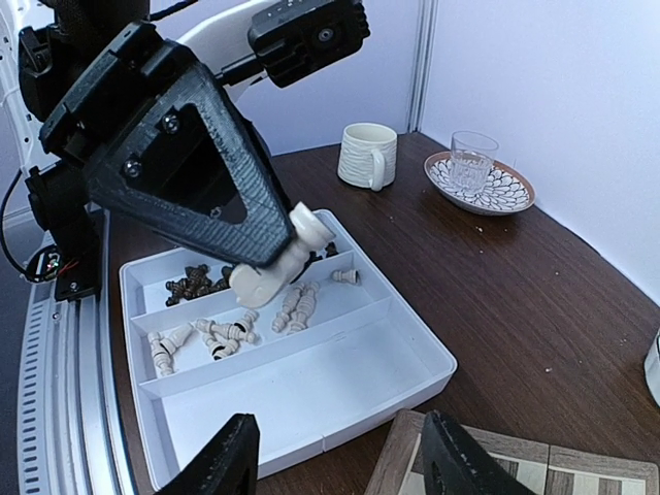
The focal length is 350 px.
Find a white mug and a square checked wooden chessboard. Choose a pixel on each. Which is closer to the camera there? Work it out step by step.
White mug: at (367, 160), depth ≈ 54.8 cm
Square checked wooden chessboard: at (551, 469), depth ≈ 21.2 cm
Comparison: 21.2 < 54.8
Closer: square checked wooden chessboard
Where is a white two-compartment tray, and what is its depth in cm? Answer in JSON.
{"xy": [320, 386], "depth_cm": 30.4}
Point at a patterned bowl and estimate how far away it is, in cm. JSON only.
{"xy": [507, 195], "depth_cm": 57.8}
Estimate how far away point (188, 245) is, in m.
0.108
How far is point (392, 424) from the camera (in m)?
0.261
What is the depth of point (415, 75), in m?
0.783
